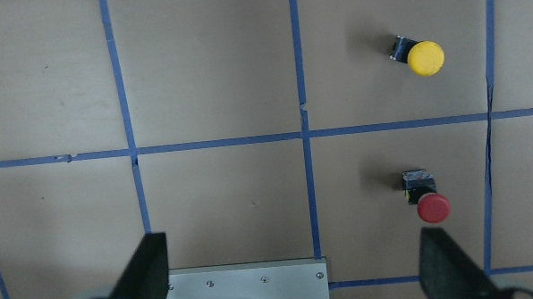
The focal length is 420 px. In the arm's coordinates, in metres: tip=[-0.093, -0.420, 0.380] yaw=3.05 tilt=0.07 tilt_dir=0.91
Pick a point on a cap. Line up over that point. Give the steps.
Cap: at (434, 206)
Spot straight below the gripper: (281, 83)
Error right in the picture ≈ 0.179 m
Error up in the picture ≈ -0.142 m
Picture right, in the arm's axes = (cos(yaw), sin(yaw)) = (cos(3.05), sin(3.05)) = (-0.996, 0.091)
Picture up, in the arm's axes = (-sin(yaw), cos(yaw)) = (-0.091, -0.996)
Move = error right × picture right + error up × picture up = 0.179 × (-0.996, 0.091) + (-0.142) × (-0.091, -0.996) = (-0.165, 0.158) m
Target = tip + move = (-0.093, -0.420) + (-0.165, 0.158) = (-0.258, -0.262) m
Length of the move = √((-0.165)² + 0.158²) = 0.228 m
Lined up to begin with (within 0.02 m)? 0.228 ≥ 0.02, so no
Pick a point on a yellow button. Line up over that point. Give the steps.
Yellow button: at (426, 58)
Spot straight below the gripper: (281, 83)
Error right in the picture ≈ 0.156 m
Error up in the picture ≈ 0.037 m
Picture right, in the arm's axes = (cos(yaw), sin(yaw)) = (cos(3.05), sin(3.05)) = (-0.996, 0.091)
Picture up, in the arm's axes = (-sin(yaw), cos(yaw)) = (-0.091, -0.996)
Move = error right × picture right + error up × picture up = 0.156 × (-0.996, 0.091) + 0.037 × (-0.091, -0.996) = (-0.159, -0.023) m
Target = tip + move = (-0.093, -0.420) + (-0.159, -0.023) = (-0.252, -0.443) m
Length of the move = √((-0.159)² + (-0.023)²) = 0.161 m
Lined up to begin with (within 0.02 m)? 0.161 ≥ 0.02, so no
